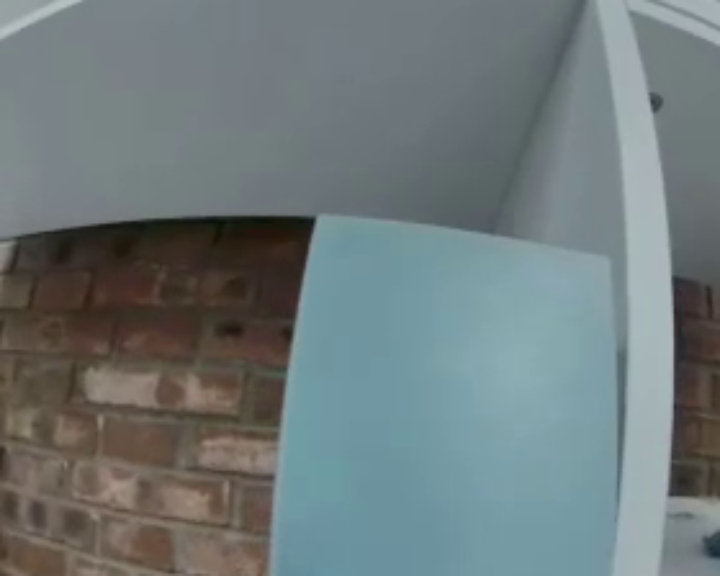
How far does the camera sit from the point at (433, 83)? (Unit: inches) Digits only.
9.2
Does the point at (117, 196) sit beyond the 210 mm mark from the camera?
yes
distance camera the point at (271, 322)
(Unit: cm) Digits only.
43.4
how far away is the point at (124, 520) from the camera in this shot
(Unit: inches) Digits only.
14.7
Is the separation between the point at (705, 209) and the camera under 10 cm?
no
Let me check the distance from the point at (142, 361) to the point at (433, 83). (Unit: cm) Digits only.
41.2
